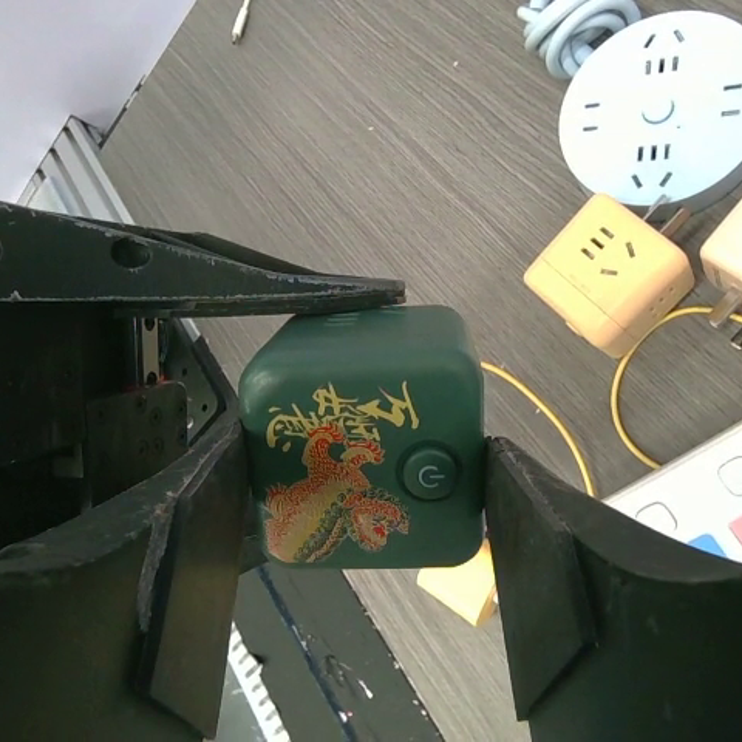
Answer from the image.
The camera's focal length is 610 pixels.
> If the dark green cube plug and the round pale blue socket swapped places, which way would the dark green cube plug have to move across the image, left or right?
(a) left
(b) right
b
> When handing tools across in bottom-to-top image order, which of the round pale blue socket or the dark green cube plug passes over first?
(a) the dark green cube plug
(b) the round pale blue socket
a
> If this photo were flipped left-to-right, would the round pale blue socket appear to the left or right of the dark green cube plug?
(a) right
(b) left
b
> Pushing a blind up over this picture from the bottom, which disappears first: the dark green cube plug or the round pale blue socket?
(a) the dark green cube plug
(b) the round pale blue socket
a
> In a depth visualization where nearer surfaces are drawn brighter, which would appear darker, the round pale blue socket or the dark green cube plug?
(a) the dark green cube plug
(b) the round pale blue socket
b
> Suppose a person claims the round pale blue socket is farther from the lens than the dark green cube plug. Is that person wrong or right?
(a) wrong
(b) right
b
